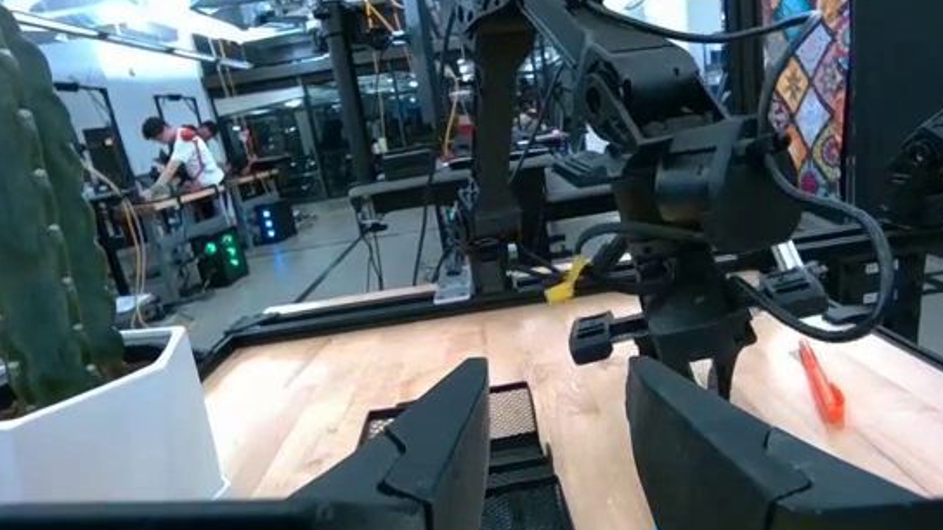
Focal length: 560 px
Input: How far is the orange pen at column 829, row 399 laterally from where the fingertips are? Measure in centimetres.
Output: From here, 24 centimetres right.
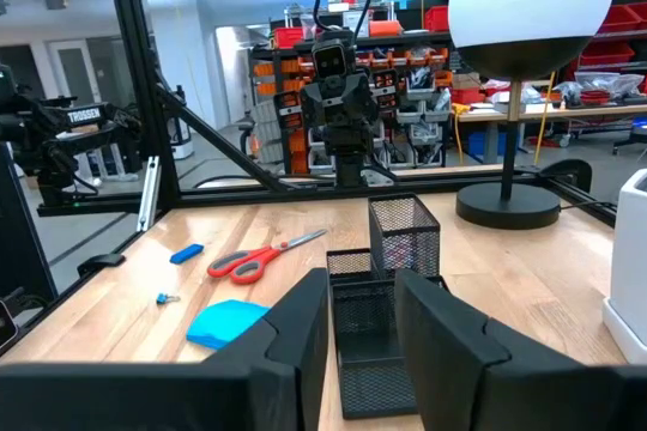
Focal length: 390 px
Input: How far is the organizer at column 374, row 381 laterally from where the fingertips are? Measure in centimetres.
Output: From here, 3 centimetres right.
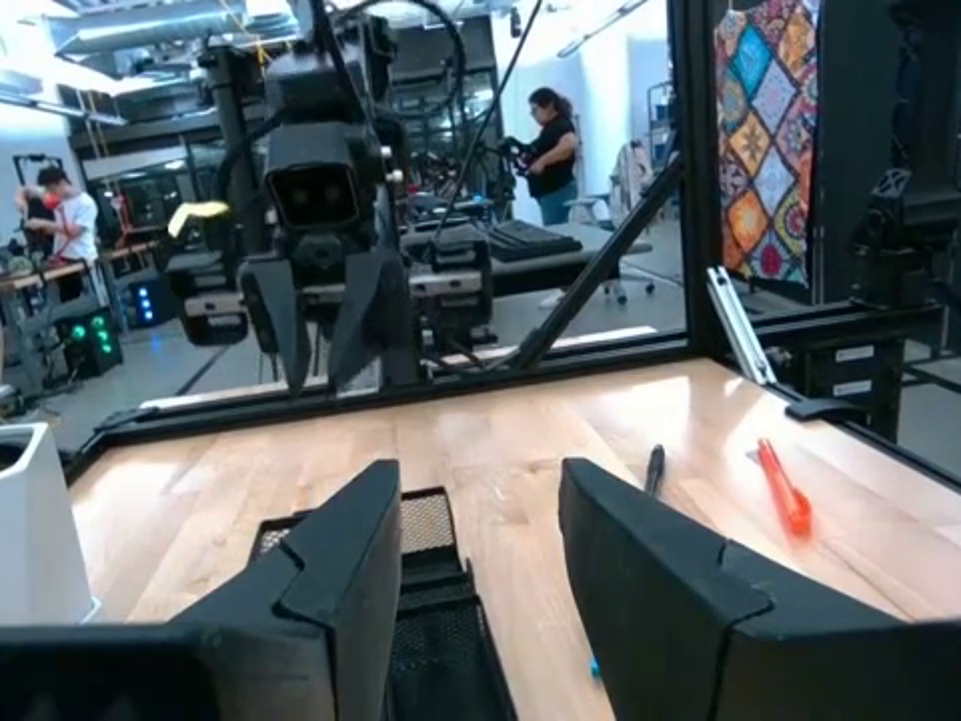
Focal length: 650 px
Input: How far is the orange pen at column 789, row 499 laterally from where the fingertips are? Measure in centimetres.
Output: From here, 24 centimetres right.
